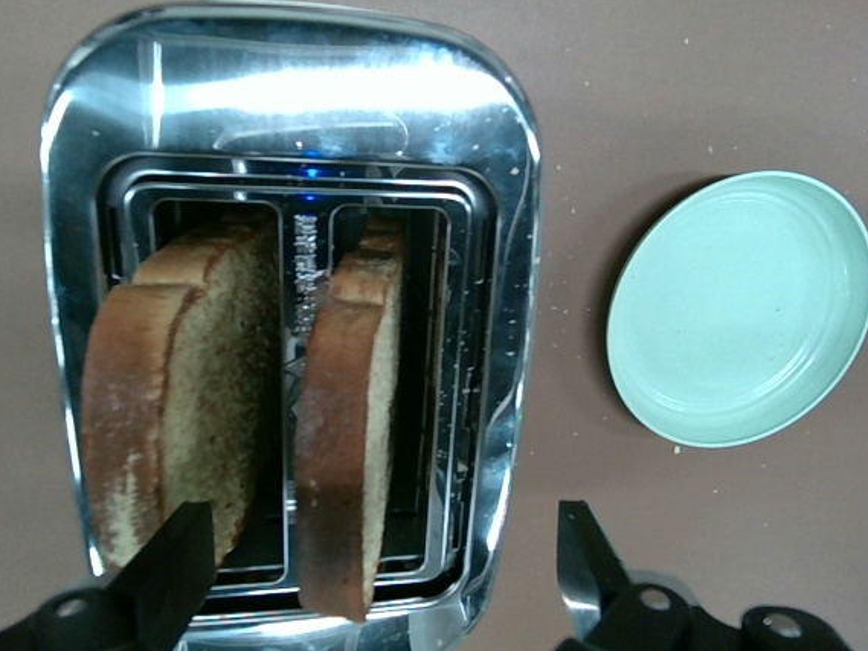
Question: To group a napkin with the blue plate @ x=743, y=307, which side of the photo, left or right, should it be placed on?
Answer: right

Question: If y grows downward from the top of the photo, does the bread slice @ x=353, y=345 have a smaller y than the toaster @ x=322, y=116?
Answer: no

